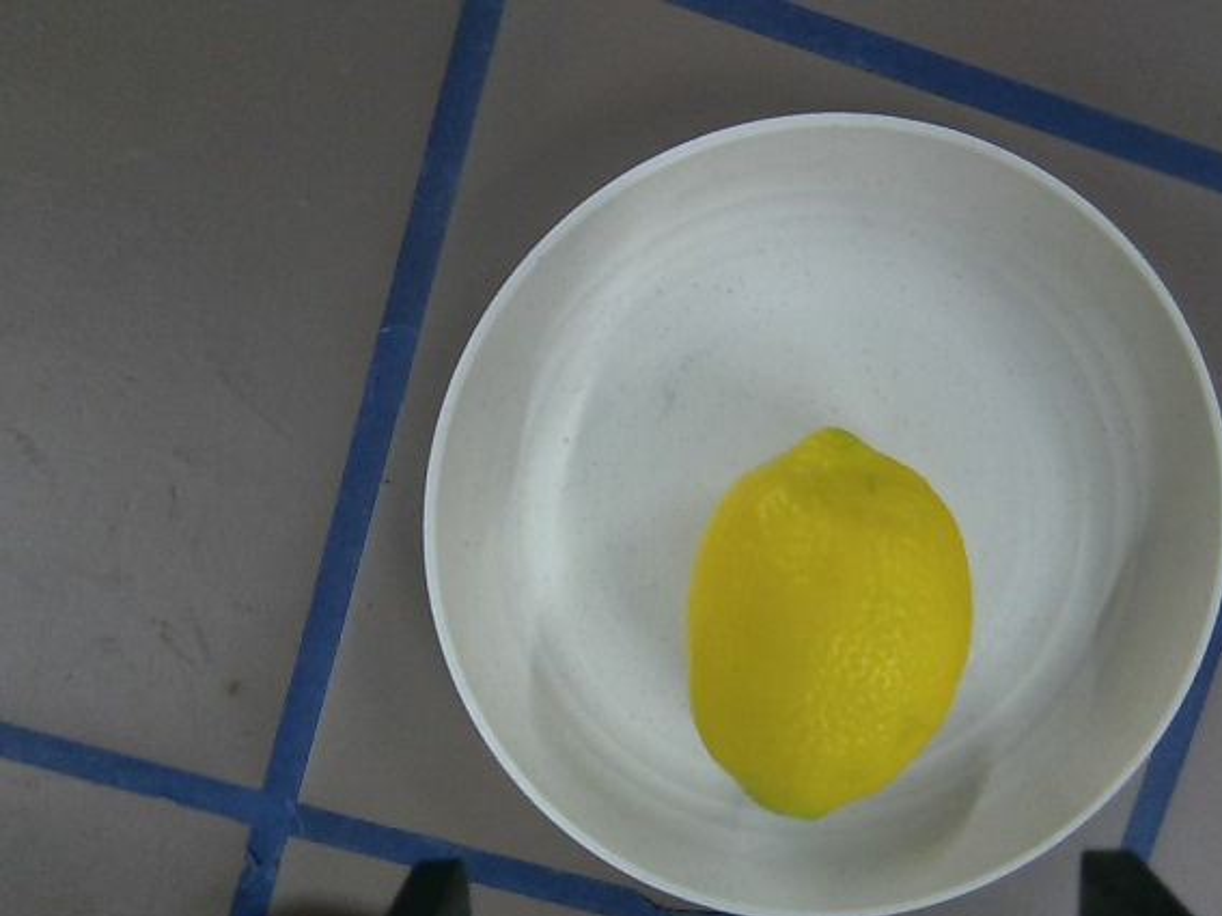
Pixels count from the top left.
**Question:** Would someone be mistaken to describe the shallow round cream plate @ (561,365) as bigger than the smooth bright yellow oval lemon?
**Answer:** no

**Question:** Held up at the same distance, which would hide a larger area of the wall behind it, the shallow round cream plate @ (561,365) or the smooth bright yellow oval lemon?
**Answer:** the shallow round cream plate

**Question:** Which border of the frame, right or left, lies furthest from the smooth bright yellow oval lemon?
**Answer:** left

